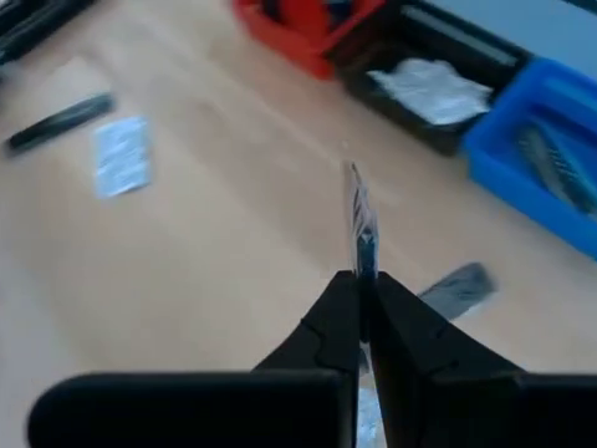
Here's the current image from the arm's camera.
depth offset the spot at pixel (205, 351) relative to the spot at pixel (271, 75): -102 millimeters
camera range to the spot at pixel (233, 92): 437 millimeters
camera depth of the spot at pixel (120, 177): 417 millimeters
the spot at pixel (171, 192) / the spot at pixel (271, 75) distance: 164 millimeters
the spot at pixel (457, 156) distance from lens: 361 millimeters
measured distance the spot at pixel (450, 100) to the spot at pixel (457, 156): 52 millimeters
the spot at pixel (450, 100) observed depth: 362 millimeters
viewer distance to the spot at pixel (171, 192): 402 millimeters
